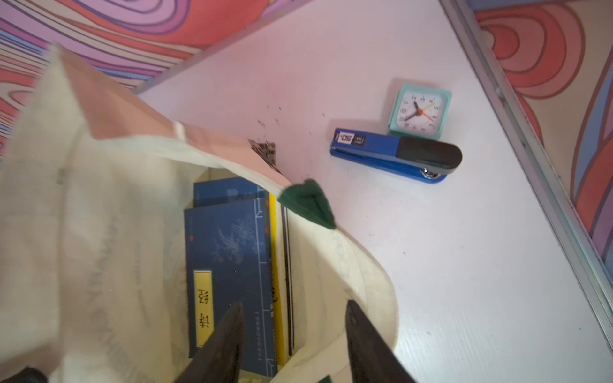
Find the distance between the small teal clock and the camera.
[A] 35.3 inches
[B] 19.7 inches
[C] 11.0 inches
C
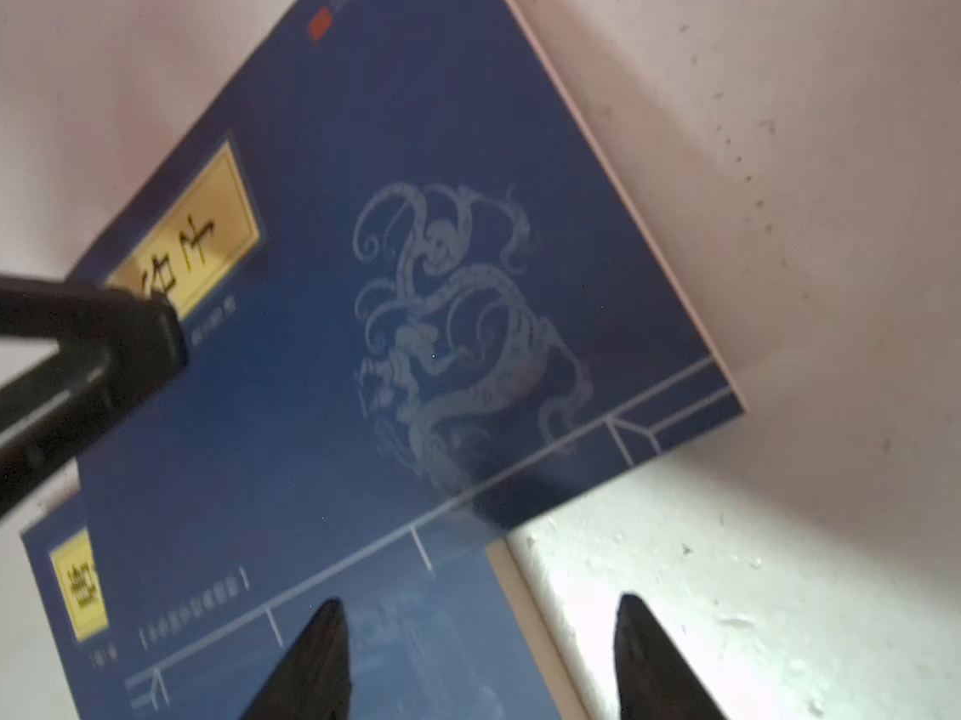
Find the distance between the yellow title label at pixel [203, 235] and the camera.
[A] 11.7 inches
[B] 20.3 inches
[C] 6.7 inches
C
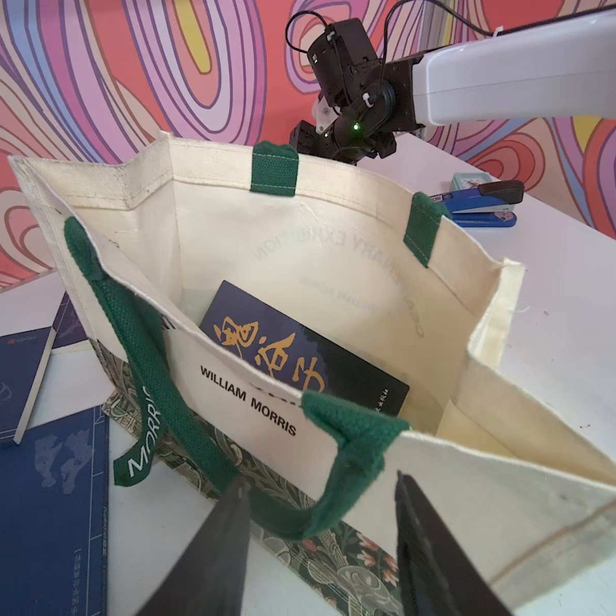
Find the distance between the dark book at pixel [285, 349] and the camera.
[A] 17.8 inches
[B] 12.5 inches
B
